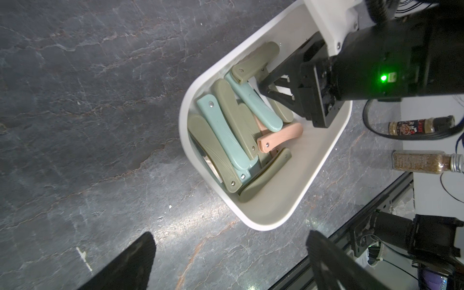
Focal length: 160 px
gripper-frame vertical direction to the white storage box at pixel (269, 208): Down.
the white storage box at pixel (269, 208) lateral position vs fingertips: Right by 4.7 cm.
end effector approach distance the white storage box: 7.7 cm.
